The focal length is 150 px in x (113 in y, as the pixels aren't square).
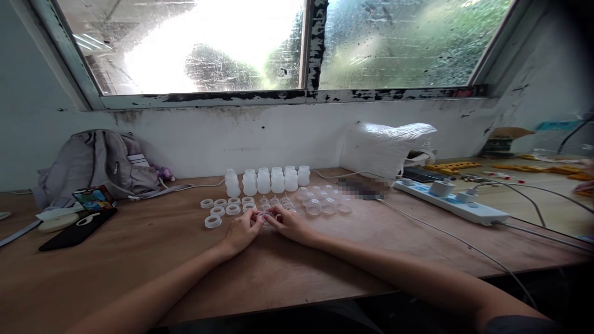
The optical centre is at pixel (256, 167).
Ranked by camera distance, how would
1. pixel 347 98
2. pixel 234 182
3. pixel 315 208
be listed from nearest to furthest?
pixel 315 208 < pixel 234 182 < pixel 347 98

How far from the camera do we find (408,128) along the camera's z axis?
0.503 meters

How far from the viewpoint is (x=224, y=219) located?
1.413ft

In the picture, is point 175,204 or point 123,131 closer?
point 175,204

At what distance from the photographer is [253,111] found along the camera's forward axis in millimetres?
629

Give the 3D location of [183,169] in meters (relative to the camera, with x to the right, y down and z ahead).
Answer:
(-0.364, 0.012, 0.733)

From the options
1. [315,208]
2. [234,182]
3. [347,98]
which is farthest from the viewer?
[347,98]

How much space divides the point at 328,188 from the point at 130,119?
848mm

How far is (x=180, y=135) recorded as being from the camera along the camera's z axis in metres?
0.658

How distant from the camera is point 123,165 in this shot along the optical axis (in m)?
0.583

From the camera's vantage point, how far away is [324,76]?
3.723 m

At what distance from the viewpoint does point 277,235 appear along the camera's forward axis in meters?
0.346

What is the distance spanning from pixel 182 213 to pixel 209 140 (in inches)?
16.36

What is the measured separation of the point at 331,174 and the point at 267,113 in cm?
47.6

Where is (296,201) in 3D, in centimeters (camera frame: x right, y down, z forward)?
(13.4, 14.8, 49.3)

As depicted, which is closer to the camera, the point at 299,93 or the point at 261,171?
the point at 261,171

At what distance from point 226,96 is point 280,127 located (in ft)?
0.953

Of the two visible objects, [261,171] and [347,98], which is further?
[347,98]

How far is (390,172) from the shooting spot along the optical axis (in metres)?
0.543

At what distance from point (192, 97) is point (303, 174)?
627 mm

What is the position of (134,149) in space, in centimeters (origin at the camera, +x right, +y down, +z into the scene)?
(-51.4, -10.2, 62.0)

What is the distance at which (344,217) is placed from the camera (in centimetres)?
40.6

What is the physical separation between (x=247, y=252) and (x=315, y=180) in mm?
472
